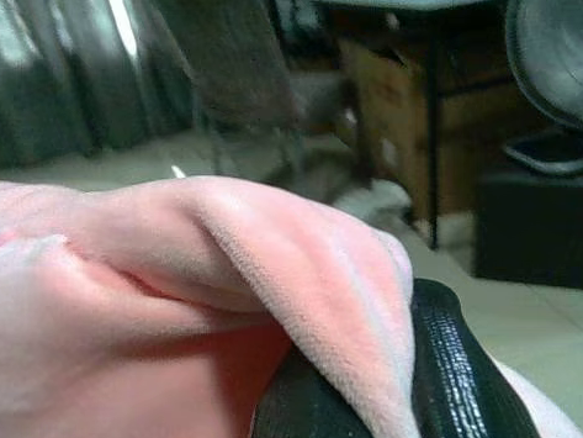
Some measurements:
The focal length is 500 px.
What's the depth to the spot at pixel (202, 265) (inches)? Looking through the camera, the spot at pixel (202, 265) is about 3.2 inches away.
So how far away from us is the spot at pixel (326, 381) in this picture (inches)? By my estimate, the spot at pixel (326, 381) is 2.4 inches from the camera.
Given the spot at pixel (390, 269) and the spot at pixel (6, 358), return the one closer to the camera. Comparing the spot at pixel (390, 269) and the spot at pixel (6, 358), the smaller distance from the camera belongs to the spot at pixel (390, 269).
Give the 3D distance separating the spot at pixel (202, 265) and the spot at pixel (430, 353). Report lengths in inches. The straight-line distance between the spot at pixel (202, 265) and the spot at pixel (430, 353) is 1.5 inches.
